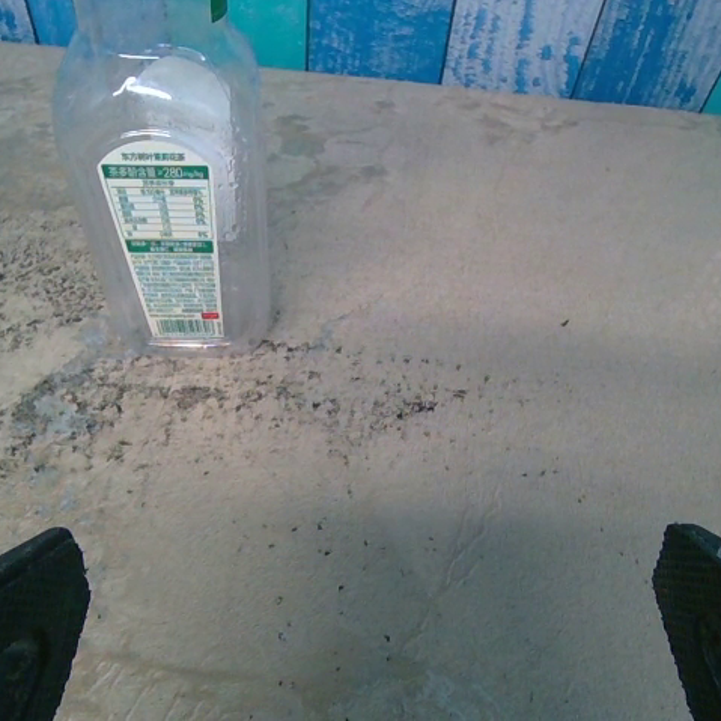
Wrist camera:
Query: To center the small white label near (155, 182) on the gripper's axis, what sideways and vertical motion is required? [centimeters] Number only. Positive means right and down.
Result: [-6.2, -3.9]
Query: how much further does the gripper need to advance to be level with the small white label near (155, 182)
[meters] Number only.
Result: 0.101
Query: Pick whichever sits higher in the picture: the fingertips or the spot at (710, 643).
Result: the fingertips
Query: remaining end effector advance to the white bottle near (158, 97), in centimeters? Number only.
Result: 10.0
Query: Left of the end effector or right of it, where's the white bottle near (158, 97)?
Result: left
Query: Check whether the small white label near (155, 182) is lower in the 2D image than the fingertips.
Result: no
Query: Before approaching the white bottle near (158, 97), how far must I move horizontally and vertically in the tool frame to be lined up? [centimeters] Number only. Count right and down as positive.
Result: [-5.7, -6.2]
